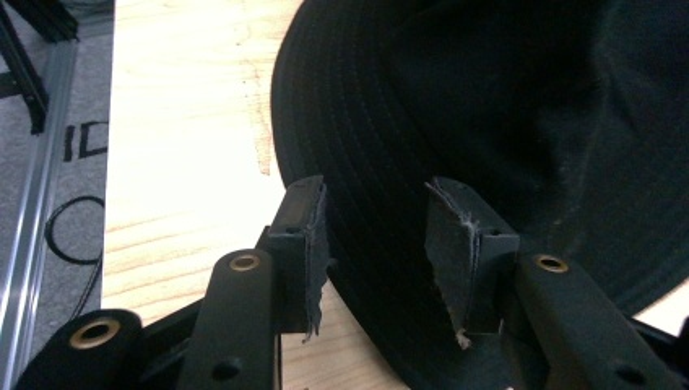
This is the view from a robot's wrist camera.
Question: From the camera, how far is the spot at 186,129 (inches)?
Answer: 7.6 inches

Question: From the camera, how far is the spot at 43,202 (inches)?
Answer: 36.4 inches

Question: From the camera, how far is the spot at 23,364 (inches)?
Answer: 30.4 inches

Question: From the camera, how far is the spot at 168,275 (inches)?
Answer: 6.3 inches

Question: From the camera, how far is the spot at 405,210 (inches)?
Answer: 5.9 inches

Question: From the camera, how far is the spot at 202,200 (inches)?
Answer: 6.8 inches

